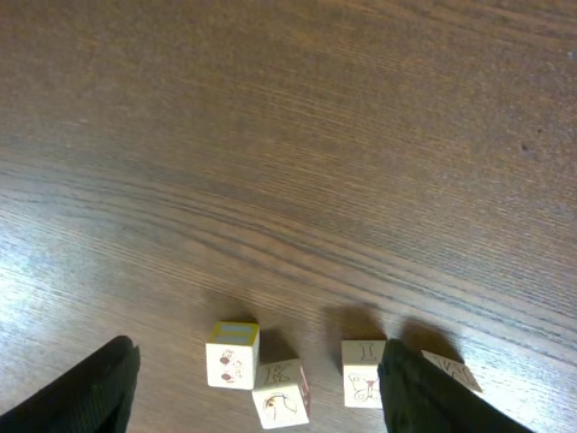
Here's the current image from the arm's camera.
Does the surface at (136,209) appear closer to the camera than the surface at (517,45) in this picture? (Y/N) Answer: N.
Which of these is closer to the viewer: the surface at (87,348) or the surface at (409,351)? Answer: The surface at (409,351).
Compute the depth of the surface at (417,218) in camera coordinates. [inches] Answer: 9.5 in.
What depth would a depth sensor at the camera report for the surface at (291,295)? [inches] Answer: 10.2 in.
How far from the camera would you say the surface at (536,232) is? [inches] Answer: 9.3 in.
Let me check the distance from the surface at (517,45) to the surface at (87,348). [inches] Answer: 13.4 in.
